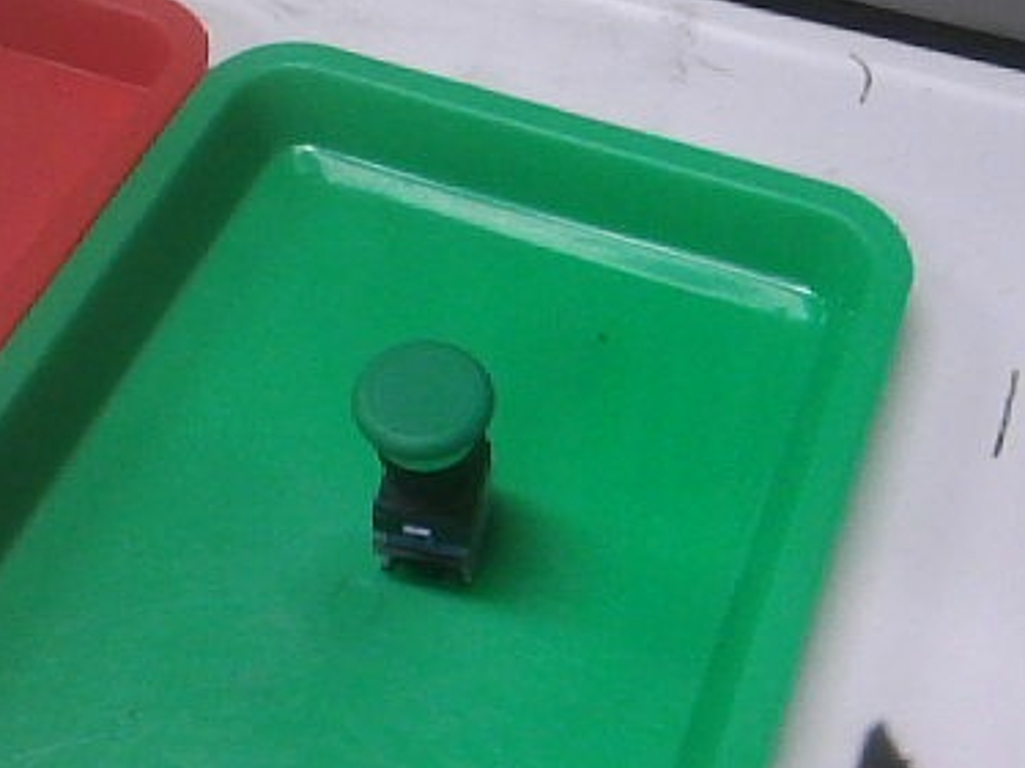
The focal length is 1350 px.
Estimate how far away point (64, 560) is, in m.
0.41
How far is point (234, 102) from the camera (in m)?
0.48
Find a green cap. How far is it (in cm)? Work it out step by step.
Pixel: (423, 399)
Endpoints: (378, 449), (469, 358)
Apparent span = sqrt((469 - 378)^2 + (449 - 358)^2) = 129 px
True span: about 3.5 cm
Distance from the camera = focal length * true span / apparent span = 1350 * 3.5 / 129 = 36.6 cm
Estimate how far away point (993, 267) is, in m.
0.48
